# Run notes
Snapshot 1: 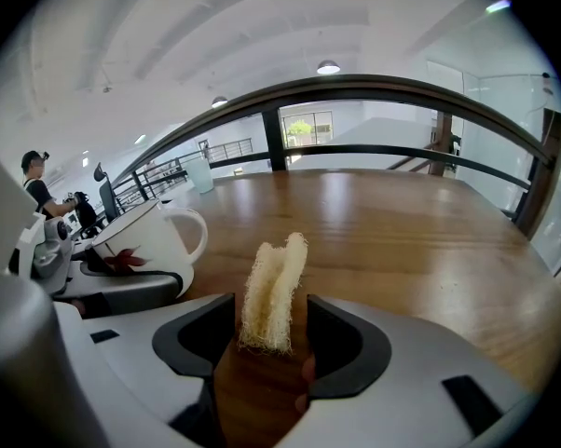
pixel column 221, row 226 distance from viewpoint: 23.1cm.
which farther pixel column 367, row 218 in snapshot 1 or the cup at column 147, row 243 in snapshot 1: Pixel column 367, row 218 in snapshot 1.
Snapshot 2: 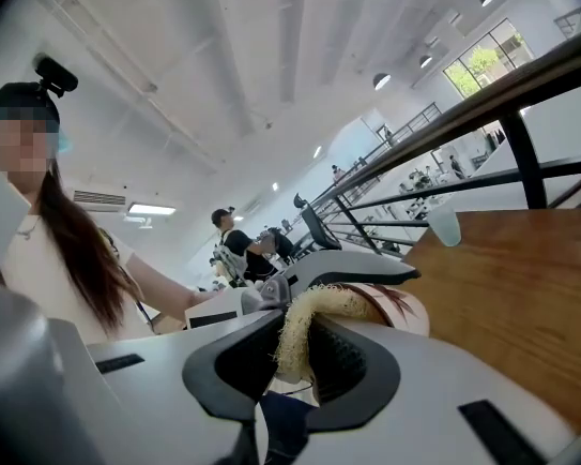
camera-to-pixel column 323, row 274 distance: 13.3cm.
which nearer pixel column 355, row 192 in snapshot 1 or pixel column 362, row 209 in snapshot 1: Pixel column 362, row 209 in snapshot 1.
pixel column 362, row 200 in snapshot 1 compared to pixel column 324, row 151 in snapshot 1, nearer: Pixel column 362, row 200 in snapshot 1.
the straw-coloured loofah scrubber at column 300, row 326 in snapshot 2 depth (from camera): 9.0cm.
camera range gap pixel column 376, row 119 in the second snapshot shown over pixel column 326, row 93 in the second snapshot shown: 51.7cm.
